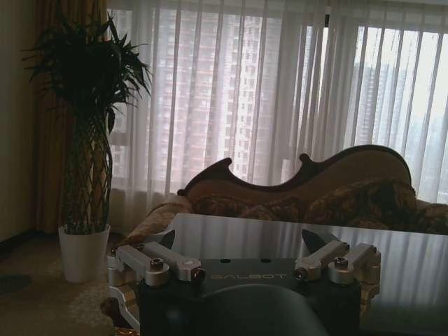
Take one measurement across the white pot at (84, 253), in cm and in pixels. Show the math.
Physical size: about 26.2 cm
Endpoints: (62, 255), (104, 253)
Size in pixels = sqrt((104 - 62)^2 + (255 - 253)^2) = 42 px
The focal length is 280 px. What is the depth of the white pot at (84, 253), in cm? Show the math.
Depth = focal length * physical size / size in pixels = 280 * 26.2 / 42 = 174.7 cm
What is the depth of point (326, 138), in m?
2.552
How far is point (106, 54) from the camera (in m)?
1.639
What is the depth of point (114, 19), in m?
2.413
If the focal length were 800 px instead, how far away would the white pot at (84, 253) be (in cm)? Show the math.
Depth = focal length * physical size / size in pixels = 800 * 26.2 / 42 = 499.0 cm
